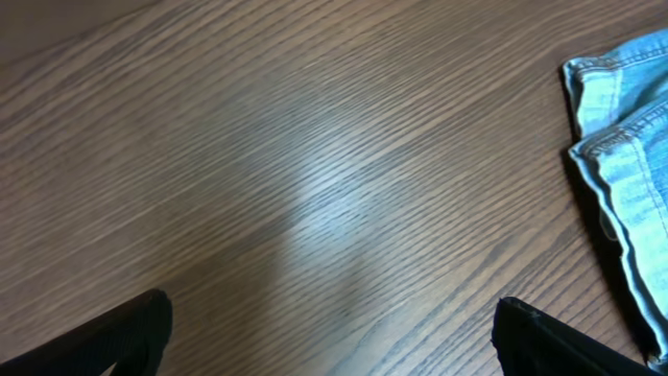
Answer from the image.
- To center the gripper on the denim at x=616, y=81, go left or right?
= right
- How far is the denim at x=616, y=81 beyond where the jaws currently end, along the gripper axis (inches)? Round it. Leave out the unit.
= 7
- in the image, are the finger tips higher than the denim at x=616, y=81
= no
